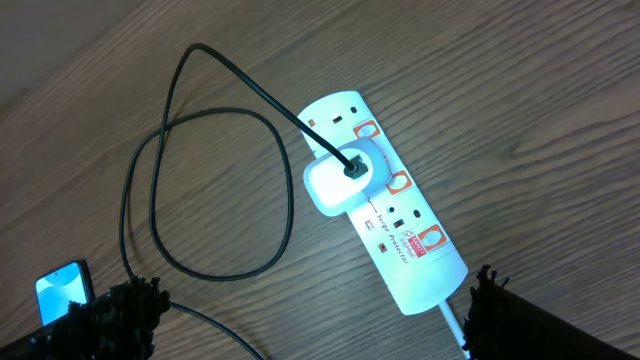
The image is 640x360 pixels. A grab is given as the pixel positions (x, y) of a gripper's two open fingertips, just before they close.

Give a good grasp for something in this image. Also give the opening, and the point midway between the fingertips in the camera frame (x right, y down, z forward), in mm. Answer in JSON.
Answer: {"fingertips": [[165, 92], [184, 100]], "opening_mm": 30, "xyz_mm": [-168, -97, 381]}

